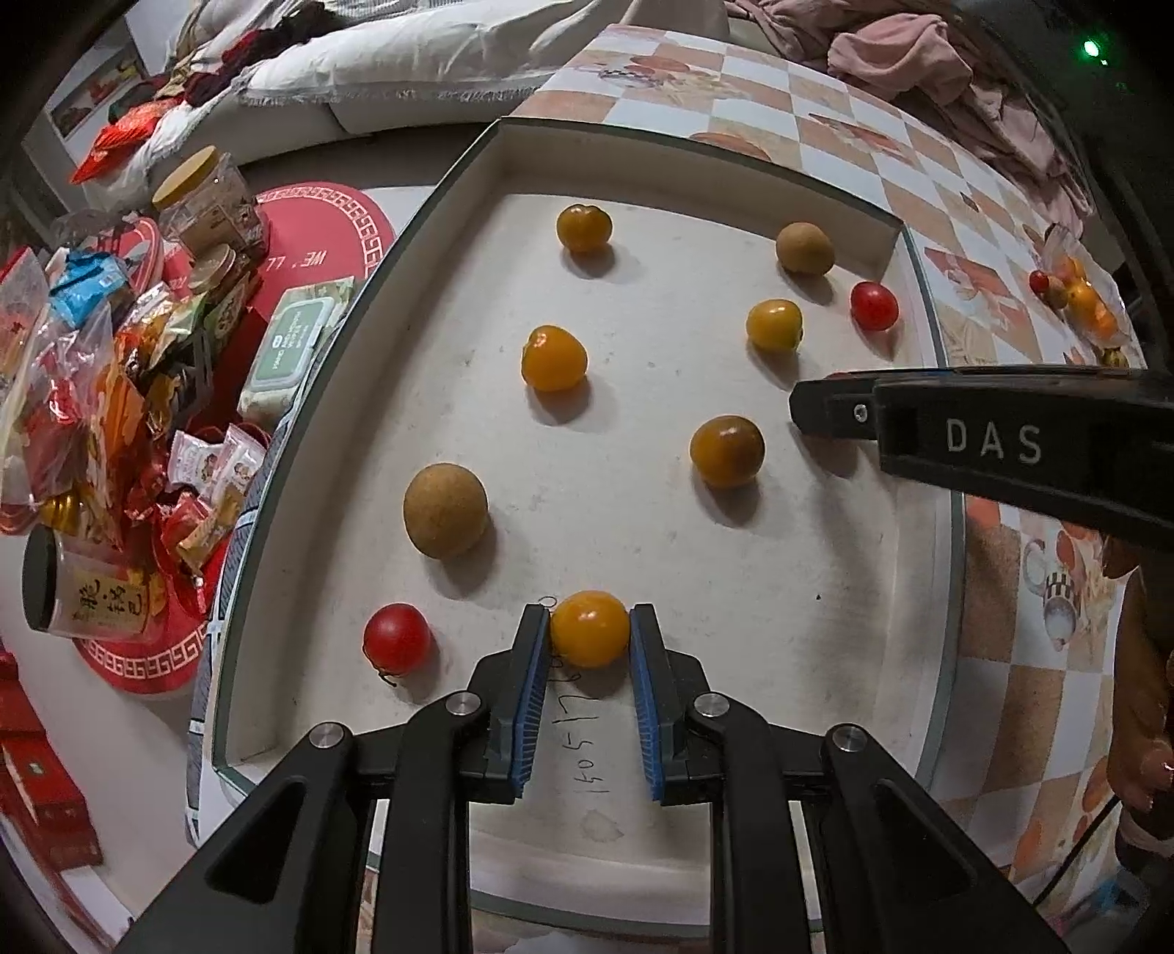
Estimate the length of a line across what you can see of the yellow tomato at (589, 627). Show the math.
Physical span ≈ 2.1 cm
Opposite edges: (589, 590), (589, 669)
Span in pixels = 669 − 590 = 79 px
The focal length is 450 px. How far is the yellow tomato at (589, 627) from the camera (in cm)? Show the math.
Distance from the camera = focal length × physical span ÷ span in pixels = 450 × 2.1 ÷ 79 = 12.0 cm
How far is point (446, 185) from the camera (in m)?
0.146
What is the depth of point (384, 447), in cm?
14.5
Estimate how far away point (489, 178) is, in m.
0.175
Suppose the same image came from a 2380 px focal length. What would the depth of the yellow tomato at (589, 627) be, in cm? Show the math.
Distance from the camera = focal length × physical span ÷ span in pixels = 2380 × 2.1 ÷ 79 = 63.3 cm
